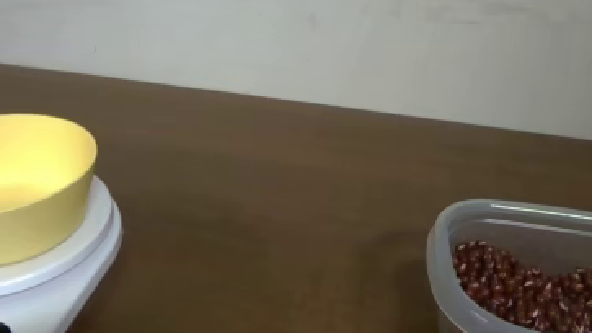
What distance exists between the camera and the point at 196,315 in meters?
0.329

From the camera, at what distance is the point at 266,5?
586 millimetres

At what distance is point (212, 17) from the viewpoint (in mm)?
601

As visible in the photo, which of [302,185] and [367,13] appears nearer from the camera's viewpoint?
[302,185]

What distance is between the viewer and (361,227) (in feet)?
1.388

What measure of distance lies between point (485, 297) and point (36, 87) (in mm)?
546

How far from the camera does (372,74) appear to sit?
60.5 centimetres

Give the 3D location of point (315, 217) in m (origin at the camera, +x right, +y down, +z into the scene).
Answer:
(0.015, 0.041, 0.429)

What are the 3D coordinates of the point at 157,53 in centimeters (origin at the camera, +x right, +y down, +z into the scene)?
(-16.8, -13.7, 63.2)

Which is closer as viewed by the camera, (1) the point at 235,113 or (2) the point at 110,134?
(2) the point at 110,134

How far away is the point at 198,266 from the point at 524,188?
31.2 cm

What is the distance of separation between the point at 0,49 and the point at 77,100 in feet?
0.557

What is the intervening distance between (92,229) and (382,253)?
0.677 ft

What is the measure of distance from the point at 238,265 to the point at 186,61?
336 millimetres

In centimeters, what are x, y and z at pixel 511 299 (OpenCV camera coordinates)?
(11.6, 7.2, 29.0)

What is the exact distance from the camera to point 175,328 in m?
0.318

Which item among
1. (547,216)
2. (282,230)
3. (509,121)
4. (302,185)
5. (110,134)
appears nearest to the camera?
(547,216)

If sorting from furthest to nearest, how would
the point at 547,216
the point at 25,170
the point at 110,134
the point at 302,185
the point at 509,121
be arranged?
the point at 509,121
the point at 110,134
the point at 302,185
the point at 25,170
the point at 547,216

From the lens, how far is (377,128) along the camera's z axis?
587 mm

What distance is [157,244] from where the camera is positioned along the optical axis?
38.6 centimetres

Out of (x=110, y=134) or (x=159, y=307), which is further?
(x=110, y=134)

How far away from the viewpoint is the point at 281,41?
1.977ft

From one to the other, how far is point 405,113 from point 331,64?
10.3cm
